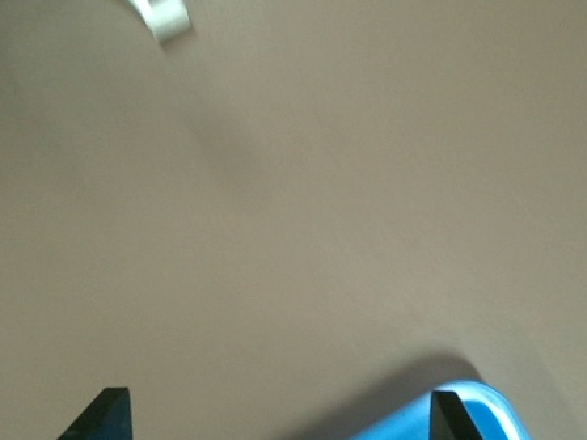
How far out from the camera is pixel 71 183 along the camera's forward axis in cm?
33.9

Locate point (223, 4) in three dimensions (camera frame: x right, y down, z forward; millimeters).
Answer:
(-45, -140, 333)

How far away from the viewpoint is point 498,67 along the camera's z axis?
0.344 meters

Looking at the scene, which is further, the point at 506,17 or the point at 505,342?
the point at 505,342

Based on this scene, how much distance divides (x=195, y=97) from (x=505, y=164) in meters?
0.217

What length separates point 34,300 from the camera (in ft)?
1.133

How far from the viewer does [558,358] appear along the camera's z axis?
0.366 meters

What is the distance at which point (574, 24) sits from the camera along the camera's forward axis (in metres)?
0.344

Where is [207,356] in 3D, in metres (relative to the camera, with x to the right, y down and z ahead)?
(-0.059, 0.095, 0.354)

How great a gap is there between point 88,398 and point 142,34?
0.249m

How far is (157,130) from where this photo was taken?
0.338 metres

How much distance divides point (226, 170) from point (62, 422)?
0.208 m

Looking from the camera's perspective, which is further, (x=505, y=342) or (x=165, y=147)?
(x=505, y=342)

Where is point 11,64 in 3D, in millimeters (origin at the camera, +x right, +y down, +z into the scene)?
(-181, -99, 331)

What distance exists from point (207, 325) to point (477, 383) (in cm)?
20.0

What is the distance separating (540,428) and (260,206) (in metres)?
0.268

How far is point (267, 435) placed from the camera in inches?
14.22

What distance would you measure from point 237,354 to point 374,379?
0.324 ft

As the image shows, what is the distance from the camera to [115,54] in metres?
0.333

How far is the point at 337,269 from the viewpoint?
0.352 m
